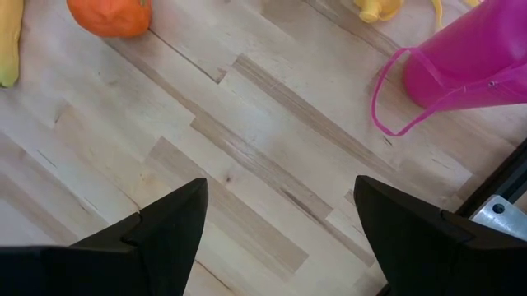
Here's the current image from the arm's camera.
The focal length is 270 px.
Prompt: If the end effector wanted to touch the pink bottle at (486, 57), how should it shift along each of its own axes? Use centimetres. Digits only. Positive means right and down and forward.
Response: +11.4, -5.0, +6.1

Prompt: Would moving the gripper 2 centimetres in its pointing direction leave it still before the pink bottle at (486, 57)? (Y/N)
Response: Y.

